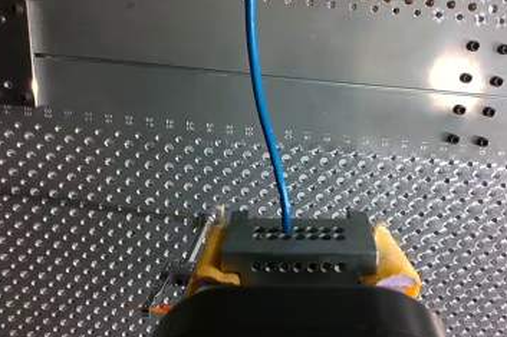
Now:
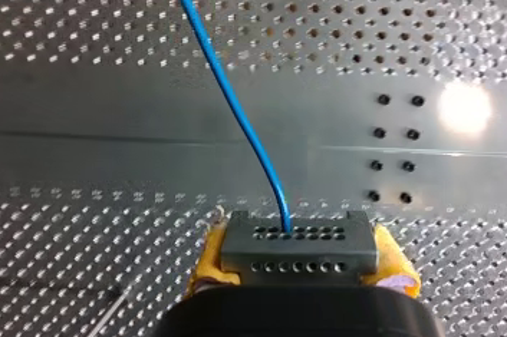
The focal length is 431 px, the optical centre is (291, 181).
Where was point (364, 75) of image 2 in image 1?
[456, 21]
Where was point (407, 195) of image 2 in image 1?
[484, 139]
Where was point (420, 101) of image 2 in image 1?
[506, 49]
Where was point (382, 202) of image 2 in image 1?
[460, 145]
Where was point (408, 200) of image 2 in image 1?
[484, 144]
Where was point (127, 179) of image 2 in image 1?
[220, 113]
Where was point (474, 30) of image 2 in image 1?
out of view
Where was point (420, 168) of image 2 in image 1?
[499, 114]
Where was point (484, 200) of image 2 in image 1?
out of view
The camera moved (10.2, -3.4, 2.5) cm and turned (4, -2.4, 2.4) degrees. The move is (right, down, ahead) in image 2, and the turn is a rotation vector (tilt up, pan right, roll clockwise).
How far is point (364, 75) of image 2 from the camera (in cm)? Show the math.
Same point in image 1: (456, 21)
Lens distortion: small
Without the rotation = (456, 21) rotated by (-4, 2.4, -2.4) degrees = (467, 45)
Shift in x = 467 - 364 = 103 px
Pixels from centre = 467 - 291 = 176 px
Depth = (focal length · move right - pixels from centre · move ahead) / shift = (431 · 10.2 - 176 · 2.5) / 103 = (4396.2 - 440) / 103 = 3956.2 / 103 = 38.4 cm
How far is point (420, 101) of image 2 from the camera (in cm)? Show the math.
Same point in image 1: (506, 49)
Lens distortion: small
Without the rotation = (506, 49) rotated by (-4, 2.4, -2.4) degrees = (519, 70)
Shift in x = 519 - 420 = 99 px
Pixels from centre = 519 - 291 = 228 px
Depth = (focal length · move right - pixels from centre · move ahead) / shift = (431 · 10.2 - 228 · 2.5) / 99 = (4396.2 - 570) / 99 = 3826.2 / 99 = 38.6 cm
